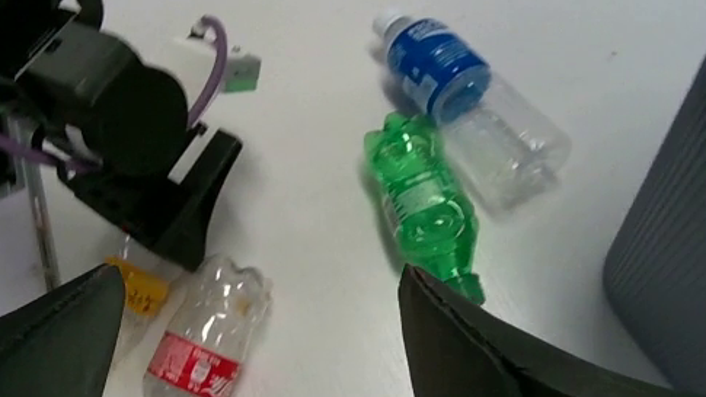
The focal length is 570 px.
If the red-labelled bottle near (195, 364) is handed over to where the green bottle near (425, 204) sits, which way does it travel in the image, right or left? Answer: right
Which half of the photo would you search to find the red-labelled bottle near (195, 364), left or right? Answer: left
